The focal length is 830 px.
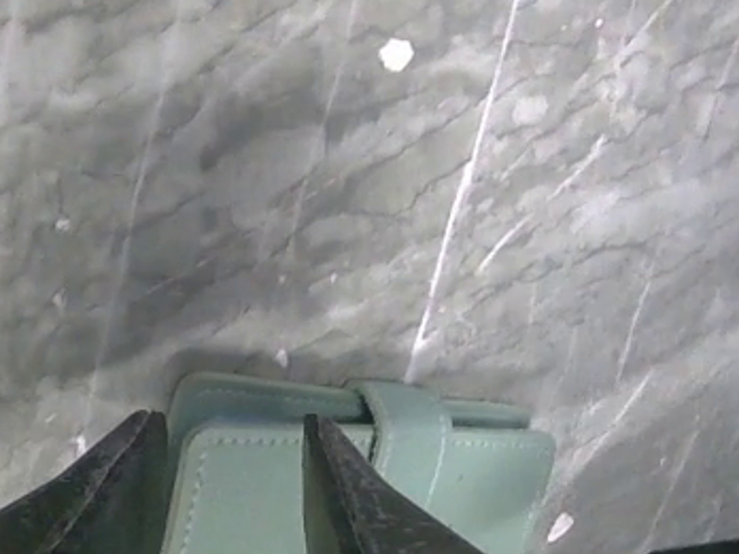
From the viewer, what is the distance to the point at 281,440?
0.169 meters

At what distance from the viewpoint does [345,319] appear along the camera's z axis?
19.0cm

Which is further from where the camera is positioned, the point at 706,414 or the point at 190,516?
the point at 706,414

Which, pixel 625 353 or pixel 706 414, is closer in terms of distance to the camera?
pixel 625 353

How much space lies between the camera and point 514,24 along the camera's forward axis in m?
0.190

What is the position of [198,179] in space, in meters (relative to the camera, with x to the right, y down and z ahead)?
(-0.033, -0.019, 0.160)

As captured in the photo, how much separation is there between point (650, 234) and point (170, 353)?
13.8 centimetres

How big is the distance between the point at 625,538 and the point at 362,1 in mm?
203

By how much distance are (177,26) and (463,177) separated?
2.99 inches

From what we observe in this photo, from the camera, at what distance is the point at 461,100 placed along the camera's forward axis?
0.188 m

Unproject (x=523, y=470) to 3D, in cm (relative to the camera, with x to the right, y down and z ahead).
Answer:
(3.9, 4.9, 21.5)

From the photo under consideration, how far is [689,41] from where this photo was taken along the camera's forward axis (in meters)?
0.220

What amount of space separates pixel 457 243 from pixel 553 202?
29 mm

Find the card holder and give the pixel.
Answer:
(438,468)

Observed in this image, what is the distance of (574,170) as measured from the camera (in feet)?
0.702

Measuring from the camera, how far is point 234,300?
0.173m

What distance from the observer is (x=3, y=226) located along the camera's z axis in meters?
0.142

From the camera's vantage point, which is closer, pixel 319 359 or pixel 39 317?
pixel 39 317
